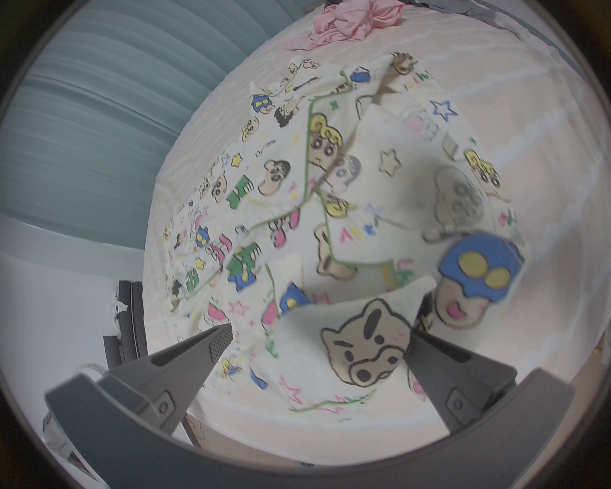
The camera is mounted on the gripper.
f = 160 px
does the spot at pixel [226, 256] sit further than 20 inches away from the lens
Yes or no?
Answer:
no
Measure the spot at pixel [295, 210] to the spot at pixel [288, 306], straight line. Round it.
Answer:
4 inches
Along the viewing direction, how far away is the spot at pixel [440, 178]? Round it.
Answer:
4 inches
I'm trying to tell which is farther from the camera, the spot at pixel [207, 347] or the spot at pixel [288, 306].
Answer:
the spot at pixel [288, 306]
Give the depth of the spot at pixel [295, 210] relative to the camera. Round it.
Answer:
6 inches
